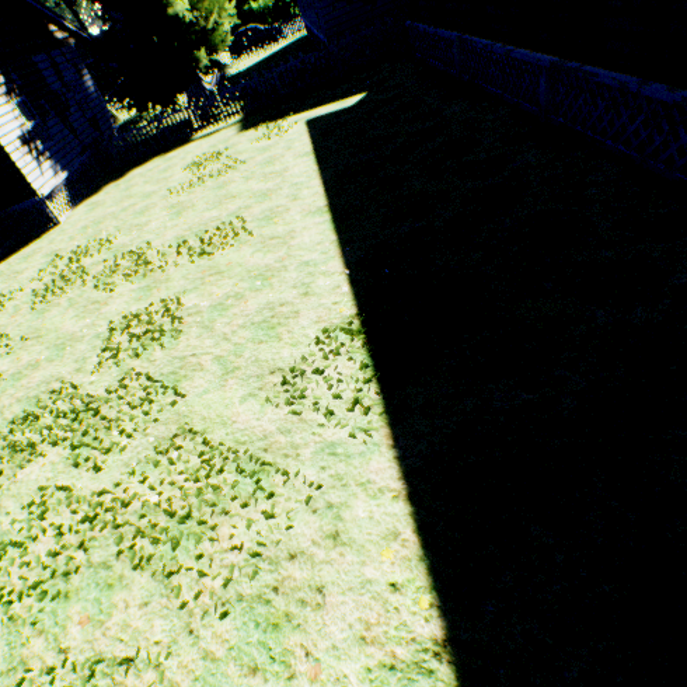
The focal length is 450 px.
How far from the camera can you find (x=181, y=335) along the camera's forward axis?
7.01 m

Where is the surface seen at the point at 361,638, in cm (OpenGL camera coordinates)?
(12, -210, -305)

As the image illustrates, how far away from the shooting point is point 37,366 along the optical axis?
7.67m

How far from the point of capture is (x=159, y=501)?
4.42m

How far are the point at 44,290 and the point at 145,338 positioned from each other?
540 centimetres

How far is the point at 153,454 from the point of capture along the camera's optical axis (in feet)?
16.6

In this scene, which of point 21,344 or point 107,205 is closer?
point 21,344

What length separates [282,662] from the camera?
304cm

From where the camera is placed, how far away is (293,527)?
386 cm

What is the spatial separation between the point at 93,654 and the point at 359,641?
2300mm

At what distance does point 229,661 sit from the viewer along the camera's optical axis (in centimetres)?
313

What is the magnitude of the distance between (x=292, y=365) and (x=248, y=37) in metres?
40.0

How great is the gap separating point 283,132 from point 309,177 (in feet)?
16.8

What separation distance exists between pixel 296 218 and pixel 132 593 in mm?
7334

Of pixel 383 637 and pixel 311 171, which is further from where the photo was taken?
pixel 311 171

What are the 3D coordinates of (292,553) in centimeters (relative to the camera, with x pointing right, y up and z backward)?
(-44, -179, -368)

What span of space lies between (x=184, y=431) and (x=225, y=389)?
752mm

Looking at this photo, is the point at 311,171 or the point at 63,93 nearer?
the point at 311,171

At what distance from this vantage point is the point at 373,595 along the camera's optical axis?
10.7 ft

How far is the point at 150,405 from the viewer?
18.8 feet

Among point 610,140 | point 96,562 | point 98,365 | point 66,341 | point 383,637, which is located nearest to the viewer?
point 383,637

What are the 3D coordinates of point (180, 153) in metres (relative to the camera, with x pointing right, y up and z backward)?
(-6.46, 7.40, -17.75)

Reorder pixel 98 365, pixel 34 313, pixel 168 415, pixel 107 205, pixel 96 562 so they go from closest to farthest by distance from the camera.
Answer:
pixel 96 562 → pixel 168 415 → pixel 98 365 → pixel 34 313 → pixel 107 205
